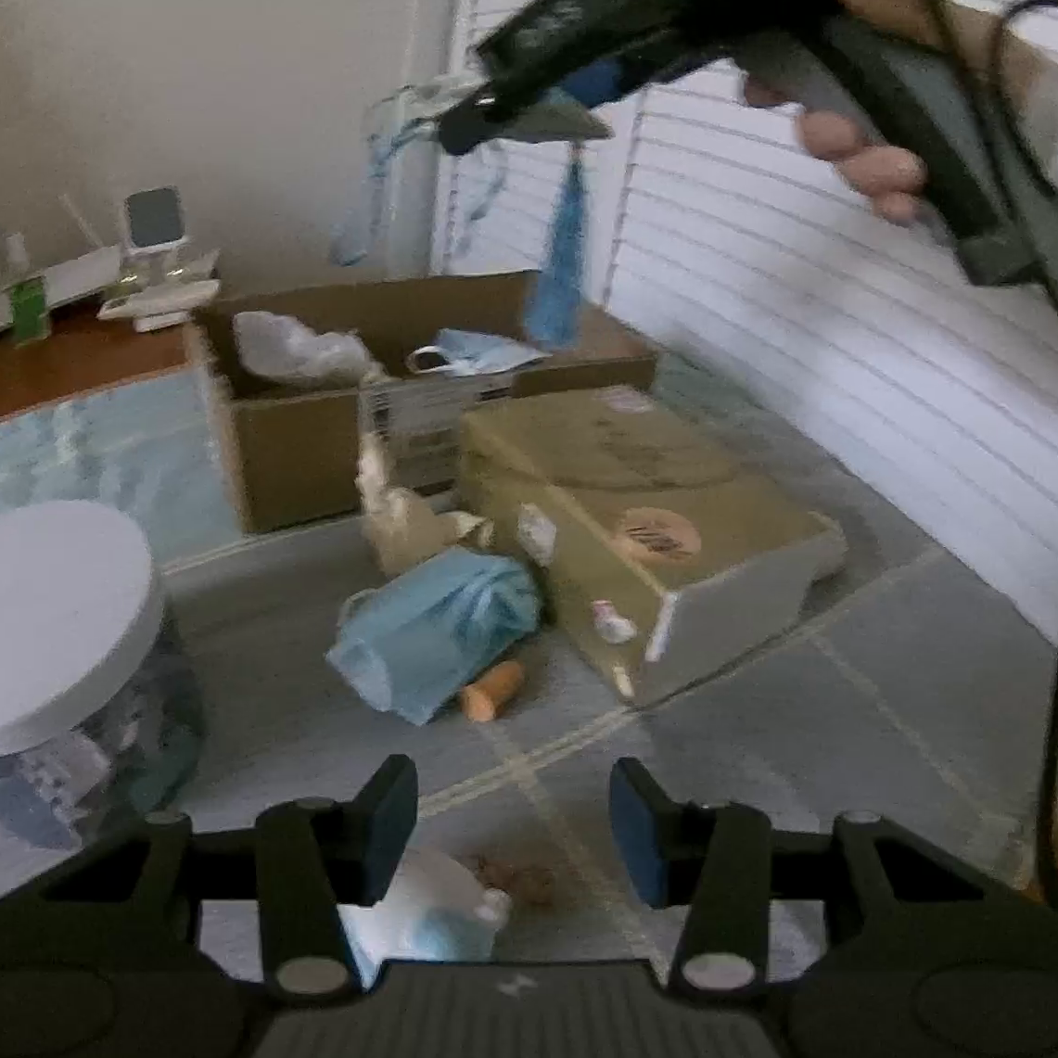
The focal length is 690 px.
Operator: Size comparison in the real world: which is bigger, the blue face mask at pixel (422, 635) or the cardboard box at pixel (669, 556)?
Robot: The cardboard box.
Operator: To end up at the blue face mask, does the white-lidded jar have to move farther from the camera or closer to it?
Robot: Farther.
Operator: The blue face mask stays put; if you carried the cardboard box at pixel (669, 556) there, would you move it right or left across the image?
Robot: Left.
